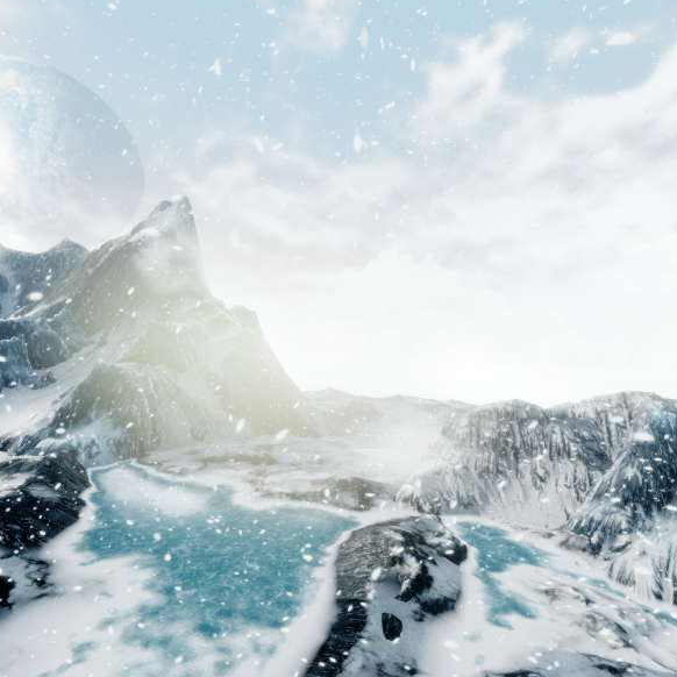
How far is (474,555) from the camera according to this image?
1299 cm

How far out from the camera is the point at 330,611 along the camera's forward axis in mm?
8967

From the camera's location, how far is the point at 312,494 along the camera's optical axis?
17.5 meters

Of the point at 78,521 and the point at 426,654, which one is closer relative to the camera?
the point at 426,654

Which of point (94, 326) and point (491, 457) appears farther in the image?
point (94, 326)

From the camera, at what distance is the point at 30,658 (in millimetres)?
6854

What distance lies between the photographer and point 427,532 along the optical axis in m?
14.0

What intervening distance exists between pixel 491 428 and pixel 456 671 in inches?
565

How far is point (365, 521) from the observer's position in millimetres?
15318

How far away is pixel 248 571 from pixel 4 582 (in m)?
6.02

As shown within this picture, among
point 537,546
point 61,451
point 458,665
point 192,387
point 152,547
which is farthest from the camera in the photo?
point 192,387

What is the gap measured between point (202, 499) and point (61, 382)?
23399mm

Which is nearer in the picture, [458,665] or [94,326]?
[458,665]

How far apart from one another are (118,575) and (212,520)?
16.2ft

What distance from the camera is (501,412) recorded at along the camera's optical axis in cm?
2099

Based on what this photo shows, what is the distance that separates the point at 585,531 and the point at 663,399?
36.9 feet

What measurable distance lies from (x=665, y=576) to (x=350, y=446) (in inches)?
944

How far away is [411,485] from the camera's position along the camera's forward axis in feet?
59.2

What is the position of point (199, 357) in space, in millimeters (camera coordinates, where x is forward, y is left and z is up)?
(36710, 13966, -1983)

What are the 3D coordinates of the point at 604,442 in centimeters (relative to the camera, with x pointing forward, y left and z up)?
(1943, -1352, -535)

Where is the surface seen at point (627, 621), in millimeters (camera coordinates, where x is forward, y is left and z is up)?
(9345, -7107, -7003)

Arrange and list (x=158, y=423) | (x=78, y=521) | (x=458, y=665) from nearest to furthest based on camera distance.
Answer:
1. (x=458, y=665)
2. (x=78, y=521)
3. (x=158, y=423)

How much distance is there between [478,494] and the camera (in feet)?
58.7
